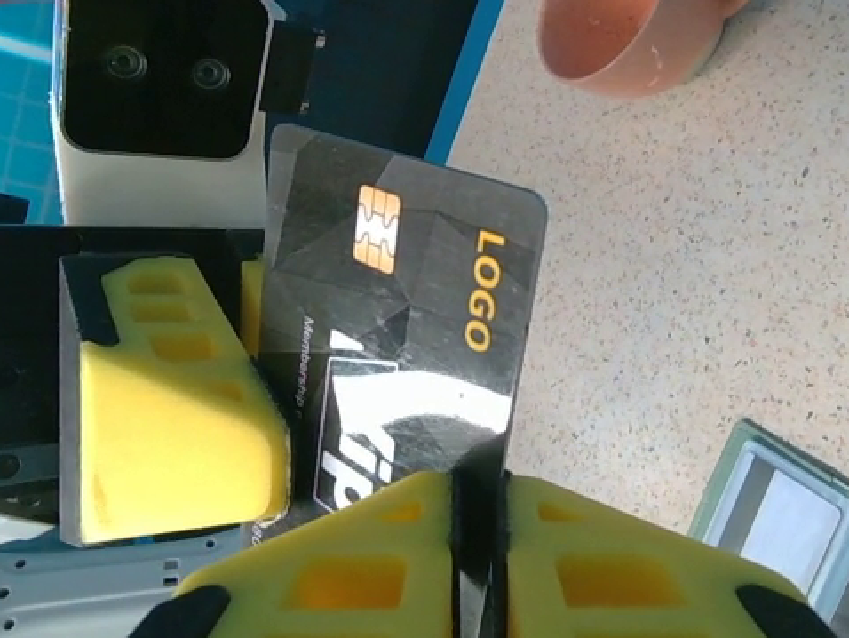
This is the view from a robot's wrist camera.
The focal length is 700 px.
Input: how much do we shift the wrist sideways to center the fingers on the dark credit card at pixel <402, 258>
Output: left 0.4 in
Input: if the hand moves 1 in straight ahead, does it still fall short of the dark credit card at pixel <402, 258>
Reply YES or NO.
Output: NO
